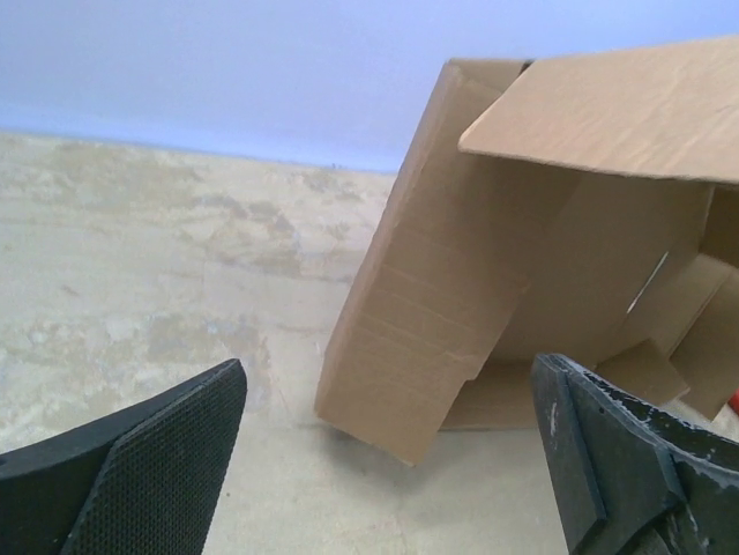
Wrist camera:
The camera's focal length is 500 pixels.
Please estimate the fingertips' distance from the box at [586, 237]. Give it in cm.
=> 21.2
